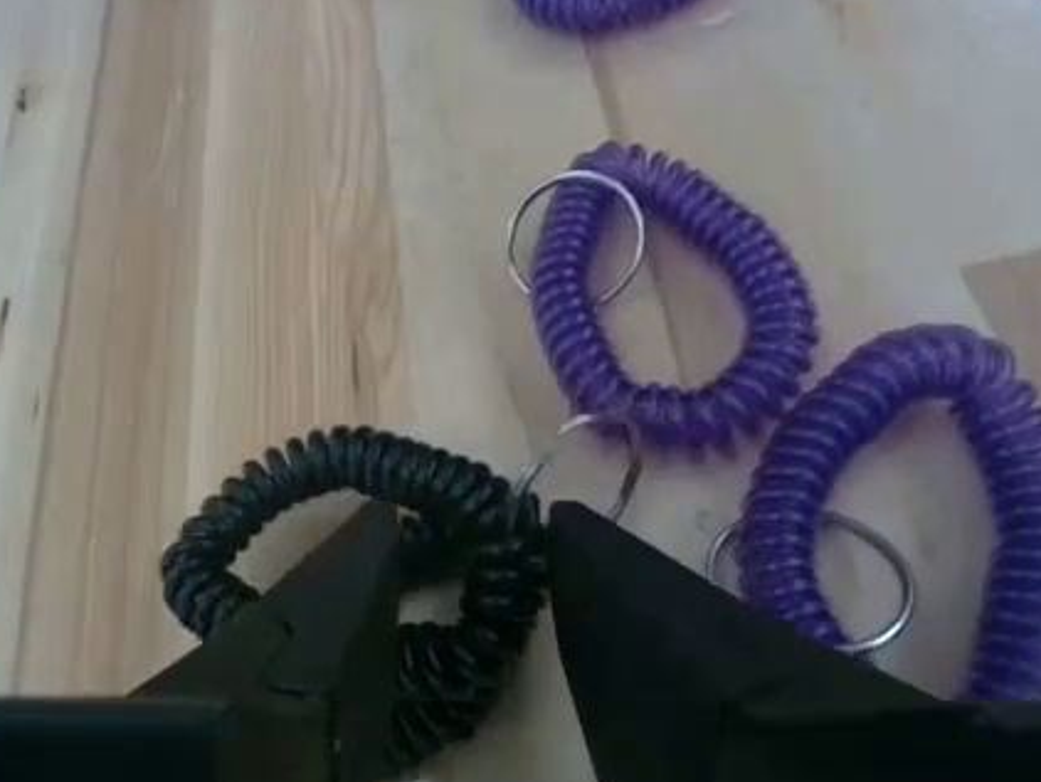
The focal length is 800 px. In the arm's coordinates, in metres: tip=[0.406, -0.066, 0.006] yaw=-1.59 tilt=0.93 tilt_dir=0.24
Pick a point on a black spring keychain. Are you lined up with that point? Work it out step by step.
Black spring keychain: pixel (351, 462)
Where the gripper would land if lowered straight down: (479, 542)
Offset right in the picture: about -0.017 m
Offset up in the picture: about 0.013 m
Picture right, in the arm's axes = (cos(yaw), sin(yaw)) = (cos(-1.59), sin(-1.59)) = (-0.019, -1.000)
Picture up, in the arm's axes = (-sin(yaw), cos(yaw)) = (1.000, -0.019)
Move = offset right * picture right + offset up * picture up = -0.017 * (-0.019, -1.000) + 0.013 * (1.000, -0.019) = (0.013, 0.017) m
Goal = tip + move = (0.406, -0.066) + (0.013, 0.017) = (0.419, -0.049) m
Distance to move = sqrt(0.013^2 + 0.017^2) = 0.021 m
Lined up (within 0.02 m)? 0.021 >= 0.02, so no
